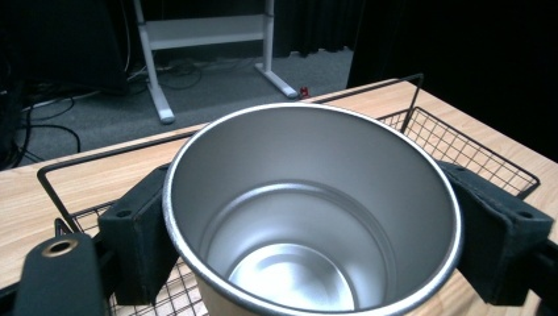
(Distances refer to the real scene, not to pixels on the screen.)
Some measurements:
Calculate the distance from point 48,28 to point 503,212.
Looks like 1.75 m.
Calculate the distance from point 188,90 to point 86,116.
Looks like 0.56 m.
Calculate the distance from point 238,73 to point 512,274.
Looks like 2.03 m.
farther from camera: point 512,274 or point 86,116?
Looks like point 86,116.
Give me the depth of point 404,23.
That's 1.14 m.
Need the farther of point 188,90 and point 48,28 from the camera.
Point 188,90 is the more distant one.
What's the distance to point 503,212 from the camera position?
Point 503,212 sits about 0.06 m away.
